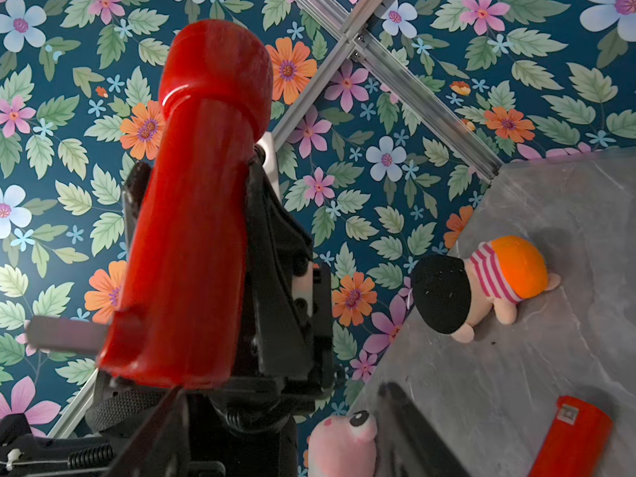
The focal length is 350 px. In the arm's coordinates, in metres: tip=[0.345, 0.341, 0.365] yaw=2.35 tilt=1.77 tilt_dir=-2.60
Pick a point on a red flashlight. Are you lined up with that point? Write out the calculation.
Red flashlight: at (173, 333)
Where the gripper would land if lowered vertically: (277, 402)
Gap right in the picture ≈ -0.004 m
Gap up in the picture ≈ 0.001 m
Picture right, in the arm's axes = (cos(yaw), sin(yaw)) = (cos(2.35), sin(2.35)) = (-0.703, 0.711)
Picture up, in the arm's axes = (-sin(yaw), cos(yaw)) = (-0.711, -0.703)
Move = gap right × picture right + gap up × picture up = -0.004 × (-0.703, 0.711) + 0.001 × (-0.711, -0.703) = (0.002, -0.004) m
Target = tip + move = (0.345, 0.341) + (0.002, -0.004) = (0.347, 0.337) m
Distance to move = √(0.002² + (-0.004)²) = 0.004 m
Lined up (within 0.02 m)? 0.004 < 0.02, so yes
